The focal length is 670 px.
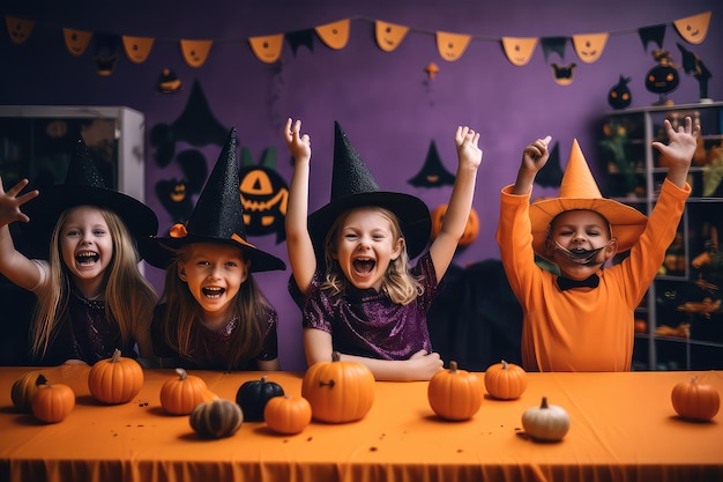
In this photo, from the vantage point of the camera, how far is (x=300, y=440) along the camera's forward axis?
1.77m

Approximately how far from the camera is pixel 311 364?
251cm

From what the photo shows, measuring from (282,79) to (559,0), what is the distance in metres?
2.35

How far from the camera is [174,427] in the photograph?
190cm

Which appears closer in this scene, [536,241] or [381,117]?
[536,241]

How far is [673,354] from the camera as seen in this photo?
5180mm

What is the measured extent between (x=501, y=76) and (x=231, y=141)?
336 centimetres

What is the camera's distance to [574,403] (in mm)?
2076

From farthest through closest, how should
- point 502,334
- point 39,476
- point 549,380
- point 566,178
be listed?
point 502,334 > point 566,178 > point 549,380 > point 39,476

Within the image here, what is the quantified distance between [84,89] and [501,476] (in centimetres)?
502

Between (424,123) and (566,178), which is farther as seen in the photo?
(424,123)

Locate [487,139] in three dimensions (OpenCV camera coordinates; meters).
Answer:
(1.03, -0.83, 5.49)

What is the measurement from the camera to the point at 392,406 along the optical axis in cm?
209

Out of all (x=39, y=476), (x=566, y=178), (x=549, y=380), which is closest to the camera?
(x=39, y=476)

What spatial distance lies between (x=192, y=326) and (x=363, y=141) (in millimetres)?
3161

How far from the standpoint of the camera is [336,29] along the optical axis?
17.9 feet

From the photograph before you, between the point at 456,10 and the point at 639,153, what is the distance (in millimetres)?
1855

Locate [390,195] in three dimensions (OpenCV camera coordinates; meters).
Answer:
(0.11, -0.18, 2.62)

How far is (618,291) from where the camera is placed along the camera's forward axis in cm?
282

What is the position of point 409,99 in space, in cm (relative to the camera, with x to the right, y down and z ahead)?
(39, -116, 553)

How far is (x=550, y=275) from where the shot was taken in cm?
291

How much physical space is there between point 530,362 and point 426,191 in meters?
2.84
